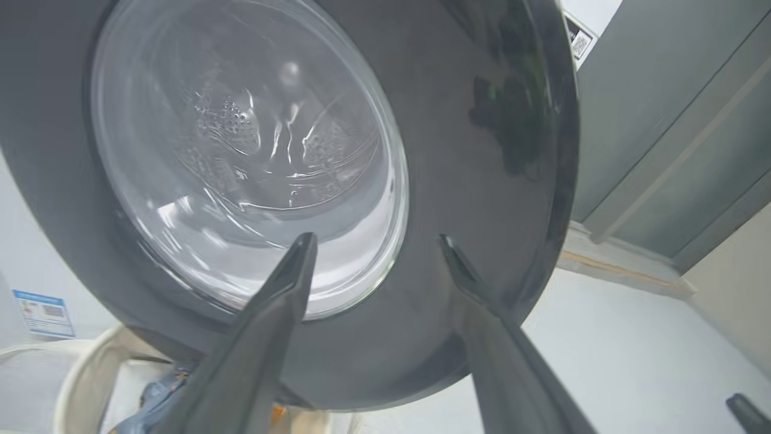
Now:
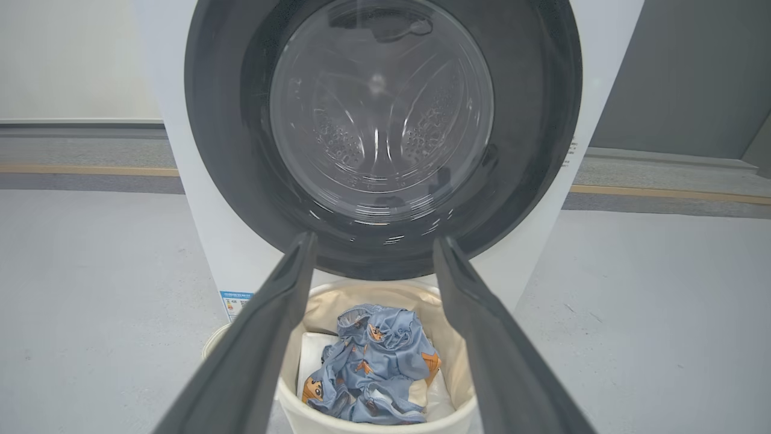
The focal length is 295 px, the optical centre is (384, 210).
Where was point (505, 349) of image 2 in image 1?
on the gripper
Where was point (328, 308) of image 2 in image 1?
hidden
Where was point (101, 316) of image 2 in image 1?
out of view
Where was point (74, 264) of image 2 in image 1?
out of view
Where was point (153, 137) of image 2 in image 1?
out of view
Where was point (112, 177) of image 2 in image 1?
out of view
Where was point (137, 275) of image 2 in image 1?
out of view
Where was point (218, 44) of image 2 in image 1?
out of view
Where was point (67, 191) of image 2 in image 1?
out of view
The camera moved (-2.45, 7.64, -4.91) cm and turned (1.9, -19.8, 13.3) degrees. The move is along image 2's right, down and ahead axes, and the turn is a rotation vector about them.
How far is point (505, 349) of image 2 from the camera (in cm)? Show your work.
Match in image 1: it moves with the camera, so can't triangulate
Depth by eye ~ 6.4 cm
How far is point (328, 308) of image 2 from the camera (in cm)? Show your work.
Match in image 1: hidden, so can't triangulate
Depth by eye ~ 53.3 cm
